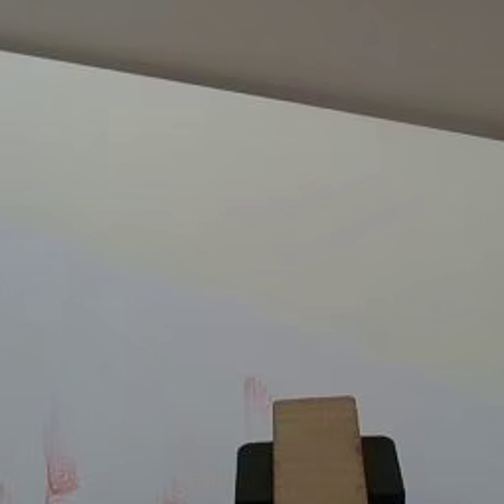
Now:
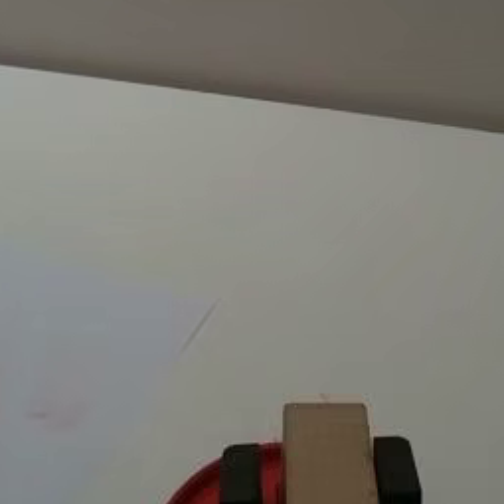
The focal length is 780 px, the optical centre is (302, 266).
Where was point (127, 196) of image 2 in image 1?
[412, 260]
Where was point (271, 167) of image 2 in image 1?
out of view
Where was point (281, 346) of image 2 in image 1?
out of view
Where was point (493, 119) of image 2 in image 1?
out of view
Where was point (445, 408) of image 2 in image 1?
out of view
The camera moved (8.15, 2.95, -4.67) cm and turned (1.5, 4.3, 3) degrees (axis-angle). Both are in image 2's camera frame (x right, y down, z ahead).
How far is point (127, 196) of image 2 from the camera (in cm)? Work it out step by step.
In image 1: (412, 260)
Lens distortion: small
Corrected for the turn = (412, 260) rotated by (-1.5, -4.3, -3) degrees = (353, 276)
Shift in x = 353 - 127 = 226 px
Pixels from centre = 353 - 302 = 51 px
Depth = (focal length × move right - pixels from centre × move ahead) / shift = (780 × 8.15 - 51 × (-4.67)) / 226 = (6357 - (-238.17)) / 226 = 6595.17 / 226 = 29.2 cm
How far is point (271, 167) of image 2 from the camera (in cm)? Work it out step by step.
In image 1: out of view, so can't triangulate
Estimated depth ≈ 30.9 cm
